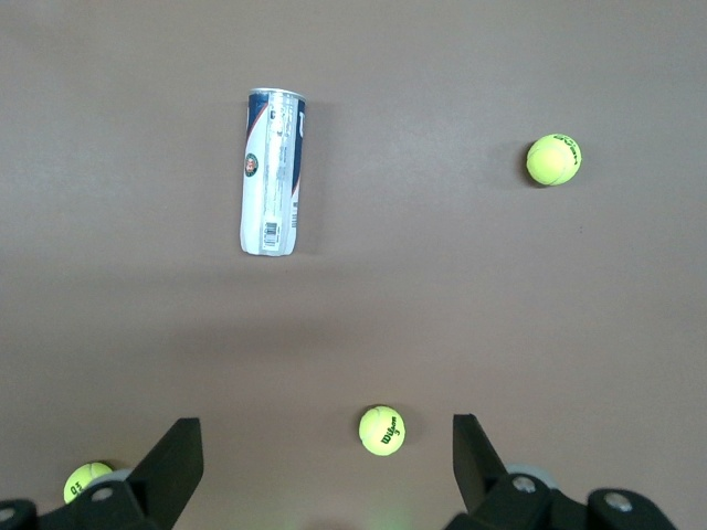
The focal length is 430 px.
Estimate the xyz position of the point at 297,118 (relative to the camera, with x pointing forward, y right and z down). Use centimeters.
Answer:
(56.3, -7.7, -19.5)

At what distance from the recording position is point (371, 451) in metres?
0.62

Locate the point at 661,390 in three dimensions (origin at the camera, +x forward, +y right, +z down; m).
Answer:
(0.648, 0.467, 0.189)

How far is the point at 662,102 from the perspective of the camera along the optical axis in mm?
579

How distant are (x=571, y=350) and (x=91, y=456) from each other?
2.549 ft

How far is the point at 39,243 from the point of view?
2.067 ft

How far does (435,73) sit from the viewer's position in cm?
58.0

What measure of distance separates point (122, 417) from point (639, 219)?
839 millimetres

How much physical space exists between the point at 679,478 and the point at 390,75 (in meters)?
0.76

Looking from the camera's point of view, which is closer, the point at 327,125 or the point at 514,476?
the point at 514,476

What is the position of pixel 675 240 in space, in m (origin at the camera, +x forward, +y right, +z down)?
(0.610, 0.460, -0.038)

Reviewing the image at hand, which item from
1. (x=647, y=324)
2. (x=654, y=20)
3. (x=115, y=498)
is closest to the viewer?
(x=115, y=498)

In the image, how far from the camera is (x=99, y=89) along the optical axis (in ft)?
1.94

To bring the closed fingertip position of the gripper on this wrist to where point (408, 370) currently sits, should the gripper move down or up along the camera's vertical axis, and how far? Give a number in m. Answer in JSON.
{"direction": "down", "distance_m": 0.098}

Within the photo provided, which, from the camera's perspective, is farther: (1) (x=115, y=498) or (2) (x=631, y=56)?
(2) (x=631, y=56)

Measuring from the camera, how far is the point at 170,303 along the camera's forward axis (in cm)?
64.3

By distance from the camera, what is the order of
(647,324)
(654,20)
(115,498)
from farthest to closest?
(647,324) > (654,20) > (115,498)

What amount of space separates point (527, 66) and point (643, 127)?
18.3cm

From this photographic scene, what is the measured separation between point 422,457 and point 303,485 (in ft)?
0.65

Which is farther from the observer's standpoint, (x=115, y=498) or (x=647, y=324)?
(x=647, y=324)

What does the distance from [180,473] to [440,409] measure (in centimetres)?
58.1

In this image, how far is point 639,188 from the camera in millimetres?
599

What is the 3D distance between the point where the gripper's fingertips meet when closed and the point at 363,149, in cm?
49.2

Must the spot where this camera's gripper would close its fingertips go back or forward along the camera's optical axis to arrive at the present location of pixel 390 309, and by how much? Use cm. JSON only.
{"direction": "forward", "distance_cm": 47.3}

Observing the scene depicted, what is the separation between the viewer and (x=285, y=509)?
0.70m

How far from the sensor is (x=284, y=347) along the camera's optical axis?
650 mm

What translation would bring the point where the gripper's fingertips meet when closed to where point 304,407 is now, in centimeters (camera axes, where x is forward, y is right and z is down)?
(50.2, -7.0, 16.1)
